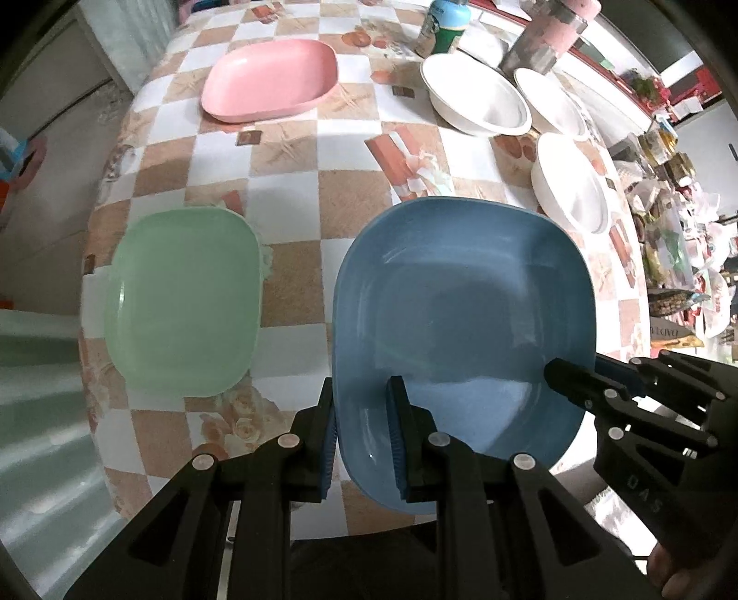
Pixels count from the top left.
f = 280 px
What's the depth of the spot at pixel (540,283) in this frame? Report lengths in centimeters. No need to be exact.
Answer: about 14 centimeters
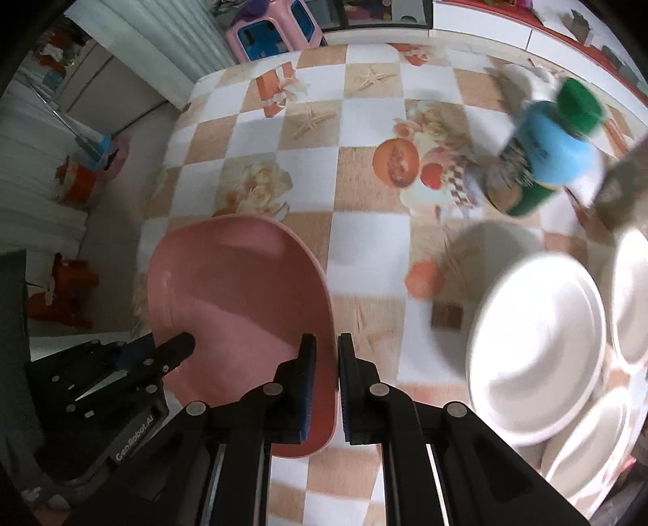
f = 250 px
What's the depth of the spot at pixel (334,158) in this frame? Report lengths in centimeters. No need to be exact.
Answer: about 20 centimeters
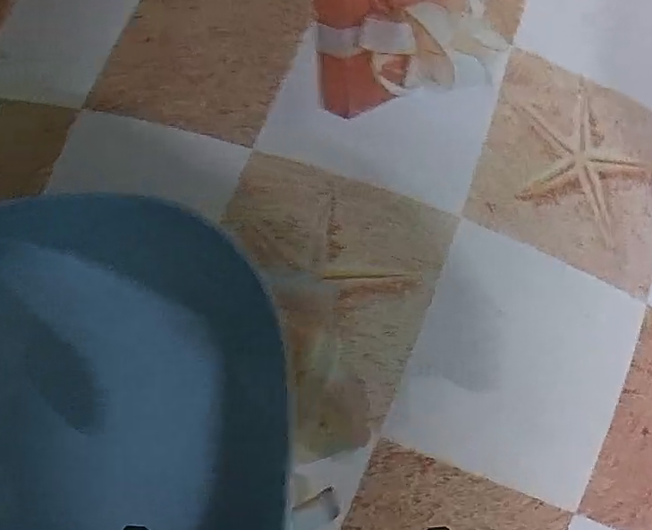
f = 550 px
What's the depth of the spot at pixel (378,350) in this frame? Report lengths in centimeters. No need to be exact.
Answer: about 14 centimeters
